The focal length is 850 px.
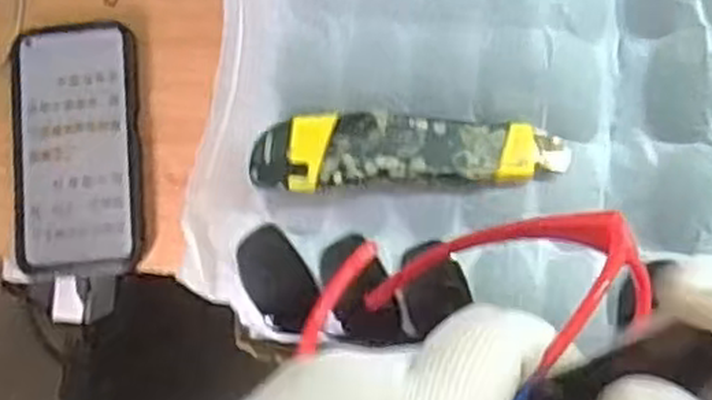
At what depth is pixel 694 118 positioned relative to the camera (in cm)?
43.2

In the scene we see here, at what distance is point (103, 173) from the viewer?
560 millimetres

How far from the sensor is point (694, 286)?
0.681 feet

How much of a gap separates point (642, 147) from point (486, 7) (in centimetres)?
11.2

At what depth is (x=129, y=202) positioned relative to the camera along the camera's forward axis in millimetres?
558

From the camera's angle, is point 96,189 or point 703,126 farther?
point 96,189

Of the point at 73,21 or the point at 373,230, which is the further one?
the point at 73,21

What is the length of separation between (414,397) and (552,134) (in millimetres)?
264

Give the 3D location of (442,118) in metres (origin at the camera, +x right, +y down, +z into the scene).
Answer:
(0.046, -0.043, 0.445)

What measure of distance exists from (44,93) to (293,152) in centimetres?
22.9

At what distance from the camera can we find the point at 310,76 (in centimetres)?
44.7

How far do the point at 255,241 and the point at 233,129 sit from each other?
6.0cm

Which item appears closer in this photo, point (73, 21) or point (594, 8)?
point (594, 8)

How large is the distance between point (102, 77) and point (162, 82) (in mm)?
38

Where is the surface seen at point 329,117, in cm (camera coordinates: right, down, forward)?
(-1.3, -4.2, 43.3)

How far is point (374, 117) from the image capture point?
0.431 m

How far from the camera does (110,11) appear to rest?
58.4cm

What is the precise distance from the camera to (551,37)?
43.7 centimetres

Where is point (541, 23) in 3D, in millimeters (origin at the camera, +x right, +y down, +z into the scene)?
(97, -92, 436)

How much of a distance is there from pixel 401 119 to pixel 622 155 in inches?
4.85

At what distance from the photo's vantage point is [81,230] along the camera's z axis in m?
0.561
